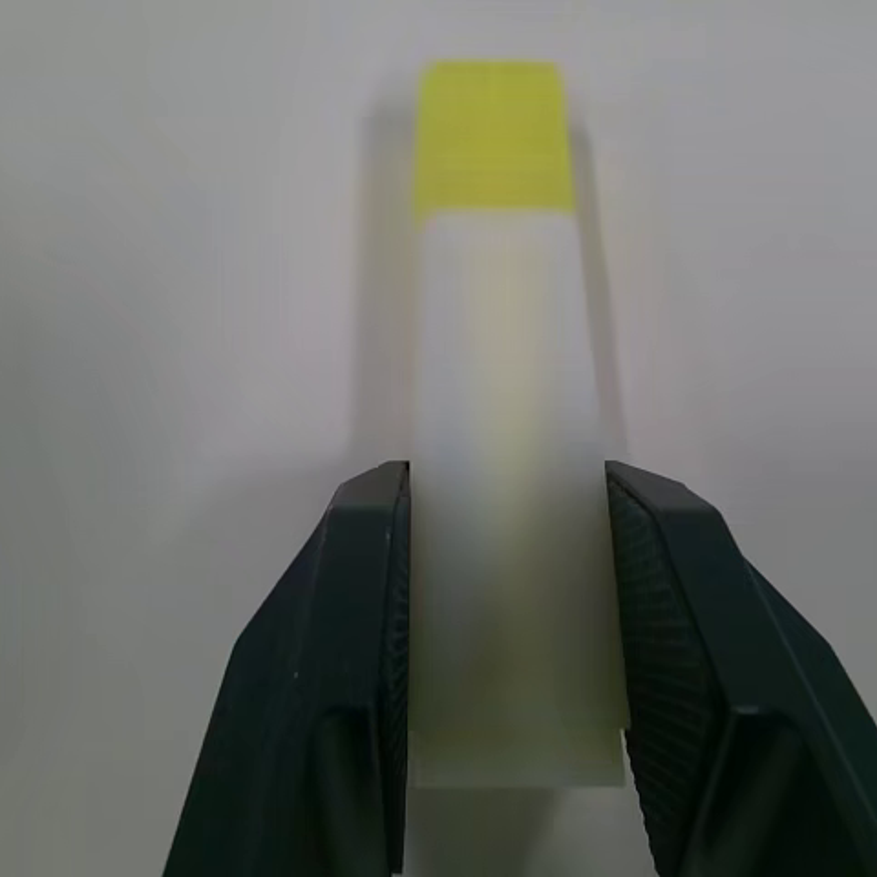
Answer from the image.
the highlighter, width
Measure in centimeters. Number only.

2.4

